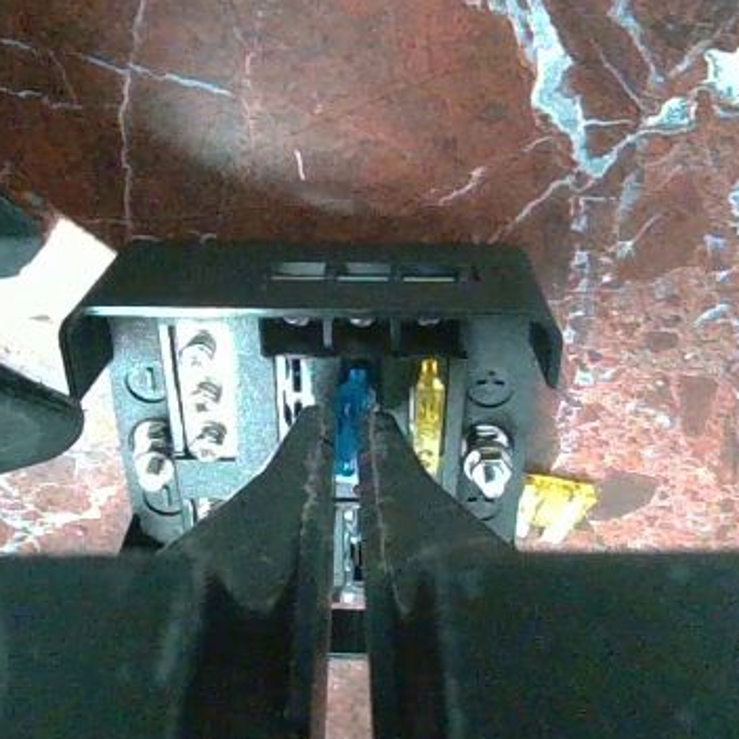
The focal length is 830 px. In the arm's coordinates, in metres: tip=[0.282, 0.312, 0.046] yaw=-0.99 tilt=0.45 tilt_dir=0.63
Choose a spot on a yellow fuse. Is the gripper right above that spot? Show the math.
Yellow fuse: at (427, 395)
Going straight down, the gripper lands at: (327, 402)
Offset right in the picture ≈ 0.019 m
Offset up in the picture ≈ 0.002 m
Picture right, in the arm's axes = (cos(yaw), sin(yaw)) = (cos(-0.99), sin(-0.99)) = (0.549, -0.836)
Picture up, in the arm's axes = (-sin(yaw), cos(yaw)) = (0.836, 0.549)
Move = offset right × picture right + offset up × picture up = 0.019 × (0.549, -0.836) + 0.002 × (0.836, 0.549) = (0.012, -0.015) m
New position = tip + move = (0.282, 0.312) + (0.012, -0.015) = (0.294, 0.297) m
Length of the move = √(0.012² + (-0.015)²) = 0.019 m
Lined up (within 0.02 m)? 0.019 < 0.02, so yes
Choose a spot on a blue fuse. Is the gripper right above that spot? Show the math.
Blue fuse: at (353, 395)
Going straight down, the gripper lands at: (327, 402)
Offset right in the picture ≈ 0.006 m
Offset up in the picture ≈ 0.003 m
Picture right, in the arm's axes = (cos(yaw), sin(yaw)) = (cos(-0.99), sin(-0.99)) = (0.549, -0.836)
Picture up, in the arm's axes = (-sin(yaw), cos(yaw)) = (0.836, 0.549)
Move = offset right × picture right + offset up × picture up = 0.006 × (0.549, -0.836) + 0.003 × (0.836, 0.549) = (0.006, -0.003) m
New position = tip + move = (0.282, 0.312) + (0.006, -0.003) = (0.288, 0.309) m
Length of the move = √(0.006² + (-0.003)²) = 0.007 m
Lined up (within 0.02 m)? 0.007 < 0.02, so yes
